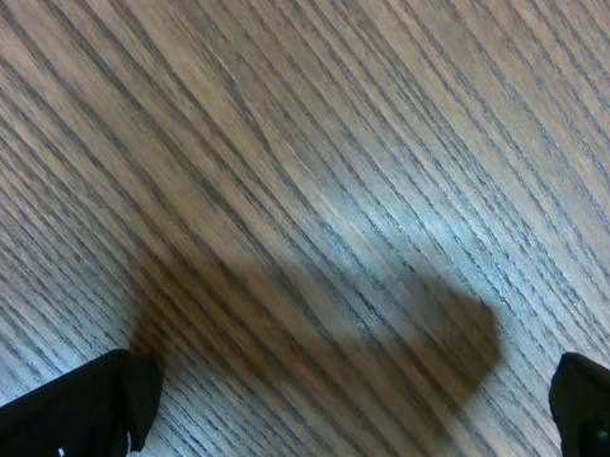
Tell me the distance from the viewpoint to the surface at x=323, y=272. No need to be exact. 10 cm.
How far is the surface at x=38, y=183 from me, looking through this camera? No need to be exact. 9 cm.
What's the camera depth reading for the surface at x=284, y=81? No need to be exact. 10 cm.
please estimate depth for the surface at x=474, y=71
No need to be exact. 10 cm.
